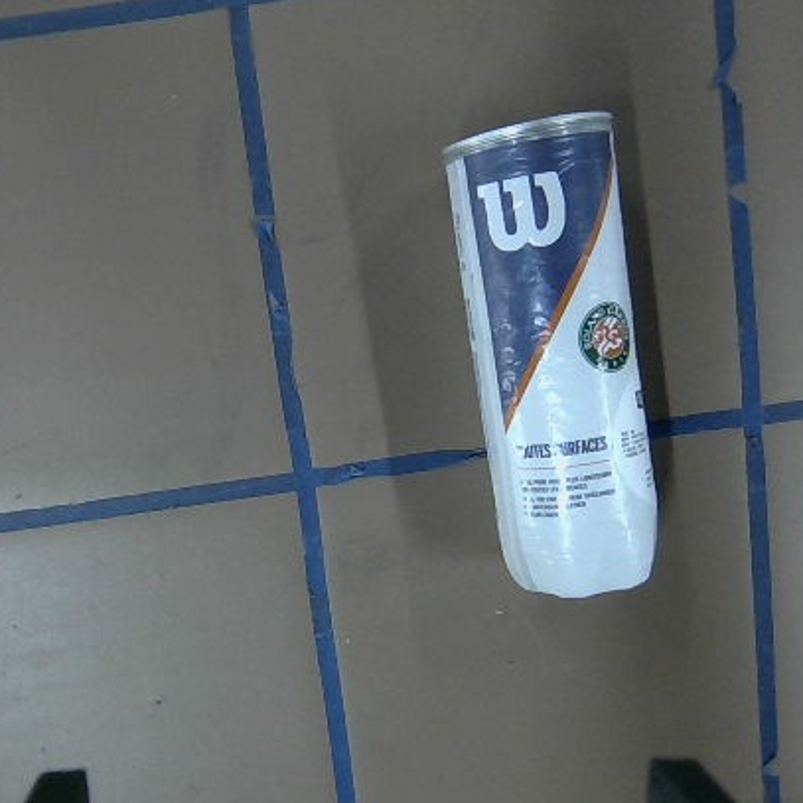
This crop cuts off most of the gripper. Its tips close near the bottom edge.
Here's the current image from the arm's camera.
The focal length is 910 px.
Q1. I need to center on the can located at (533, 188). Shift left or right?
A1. Right.

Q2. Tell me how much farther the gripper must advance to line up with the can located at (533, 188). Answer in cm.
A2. About 24.4cm.

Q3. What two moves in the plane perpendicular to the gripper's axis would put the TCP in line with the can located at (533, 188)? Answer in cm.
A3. 8.9cm to the right; 15.1cm up.

